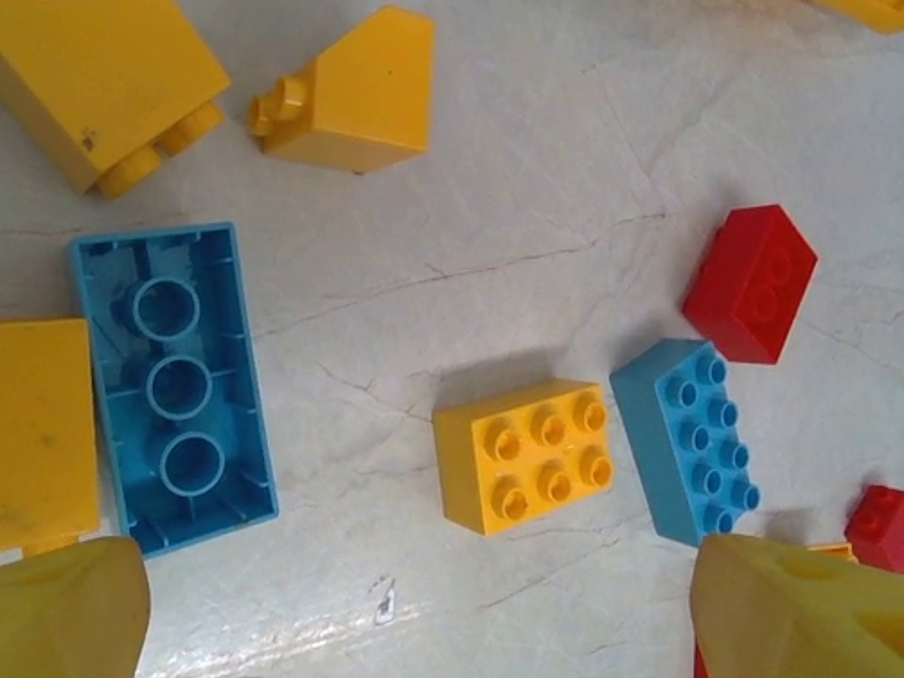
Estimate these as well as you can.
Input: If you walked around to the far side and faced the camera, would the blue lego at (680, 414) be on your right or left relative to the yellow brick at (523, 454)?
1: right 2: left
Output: 2
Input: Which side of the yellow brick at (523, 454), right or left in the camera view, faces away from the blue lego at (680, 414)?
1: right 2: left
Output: 2
